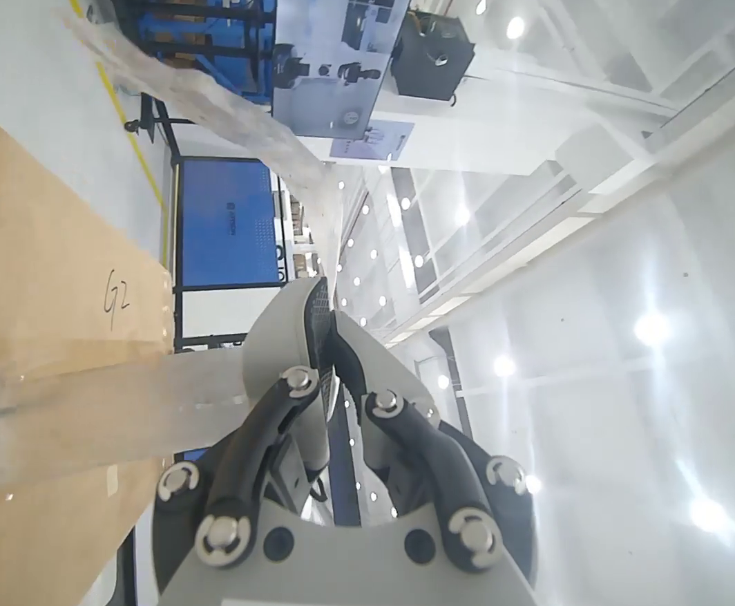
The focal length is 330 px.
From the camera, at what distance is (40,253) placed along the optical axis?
14.5 centimetres

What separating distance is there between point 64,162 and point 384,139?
3.00 m

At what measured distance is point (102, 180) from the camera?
1.82 m

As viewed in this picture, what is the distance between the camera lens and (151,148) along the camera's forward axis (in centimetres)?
274.1

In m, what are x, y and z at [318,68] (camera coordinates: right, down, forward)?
(-0.345, -1.669, 2.332)

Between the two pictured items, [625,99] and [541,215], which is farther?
[541,215]

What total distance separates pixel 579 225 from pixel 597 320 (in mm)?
1442

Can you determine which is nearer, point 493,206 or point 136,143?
point 136,143

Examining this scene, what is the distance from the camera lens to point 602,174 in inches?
160.47

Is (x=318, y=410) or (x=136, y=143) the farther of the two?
(x=136, y=143)

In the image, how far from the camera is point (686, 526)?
3.49 metres

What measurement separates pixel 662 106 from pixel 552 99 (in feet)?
4.33

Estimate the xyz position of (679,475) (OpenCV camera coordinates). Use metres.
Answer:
(3.664, 2.014, 3.705)

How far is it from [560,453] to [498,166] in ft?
12.90

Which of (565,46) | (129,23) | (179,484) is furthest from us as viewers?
(565,46)

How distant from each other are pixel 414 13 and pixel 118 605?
441.1 cm

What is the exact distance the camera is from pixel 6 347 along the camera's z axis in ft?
0.39

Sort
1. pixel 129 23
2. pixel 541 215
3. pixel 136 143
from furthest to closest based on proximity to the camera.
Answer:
1. pixel 541 215
2. pixel 136 143
3. pixel 129 23

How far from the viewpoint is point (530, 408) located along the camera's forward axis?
4.79 m

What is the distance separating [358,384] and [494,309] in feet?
19.04

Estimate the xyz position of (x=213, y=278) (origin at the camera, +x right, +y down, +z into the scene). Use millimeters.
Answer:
(-1480, -240, 3113)

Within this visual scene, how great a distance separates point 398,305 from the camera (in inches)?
246.04

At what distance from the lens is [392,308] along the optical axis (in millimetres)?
6359
